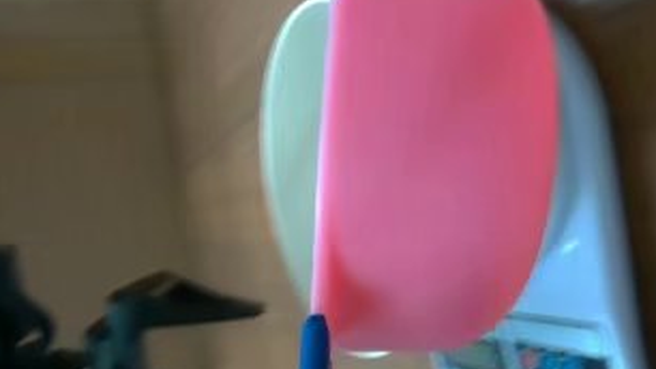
The distance between the lens and the point at column 58, row 269 is 983 millimeters.
From the lens, the point at column 292, row 74 is about 379 millimeters away.
The z-distance from the camera to the point at column 80, row 86 is 1007 millimeters.
